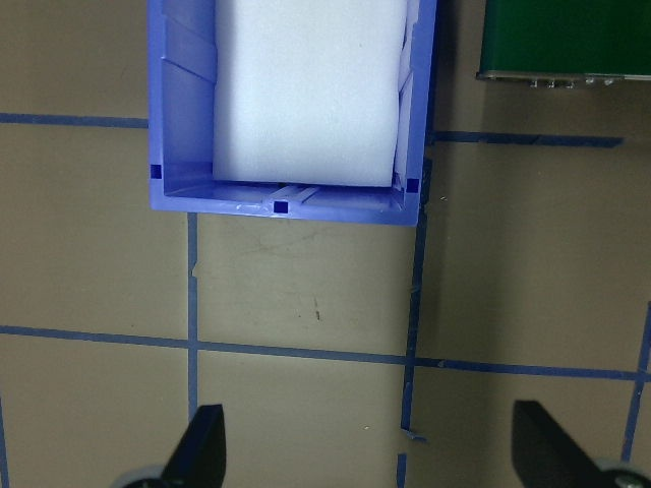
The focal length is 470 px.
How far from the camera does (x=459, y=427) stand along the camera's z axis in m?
0.51

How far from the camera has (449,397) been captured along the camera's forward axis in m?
0.51

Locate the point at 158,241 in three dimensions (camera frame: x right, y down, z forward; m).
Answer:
(-0.184, -0.003, 0.505)

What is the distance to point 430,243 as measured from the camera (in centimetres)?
47.8

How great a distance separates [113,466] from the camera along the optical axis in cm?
56.5

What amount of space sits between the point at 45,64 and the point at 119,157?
0.12 meters

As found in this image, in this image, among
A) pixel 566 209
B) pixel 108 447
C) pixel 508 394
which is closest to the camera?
pixel 566 209

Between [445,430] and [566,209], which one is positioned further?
[445,430]

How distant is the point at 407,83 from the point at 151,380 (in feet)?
1.39

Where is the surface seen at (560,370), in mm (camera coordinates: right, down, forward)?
(241, 132, 491)

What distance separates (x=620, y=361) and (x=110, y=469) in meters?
0.59

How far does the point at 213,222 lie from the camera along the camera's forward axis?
49.5 centimetres

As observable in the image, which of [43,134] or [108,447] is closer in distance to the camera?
[43,134]

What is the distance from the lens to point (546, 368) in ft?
1.61

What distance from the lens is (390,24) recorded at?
41.5 centimetres

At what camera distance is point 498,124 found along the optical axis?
450mm

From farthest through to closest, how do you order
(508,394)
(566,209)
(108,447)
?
(108,447) → (508,394) → (566,209)

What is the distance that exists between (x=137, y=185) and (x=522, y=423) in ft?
1.50

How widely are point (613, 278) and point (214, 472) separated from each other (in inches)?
18.24

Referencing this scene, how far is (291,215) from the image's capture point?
0.34 metres

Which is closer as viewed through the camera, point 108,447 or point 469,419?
point 469,419

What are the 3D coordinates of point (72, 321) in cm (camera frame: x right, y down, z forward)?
(-29.1, 8.8, 53.3)

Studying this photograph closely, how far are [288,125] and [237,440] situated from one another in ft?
1.18
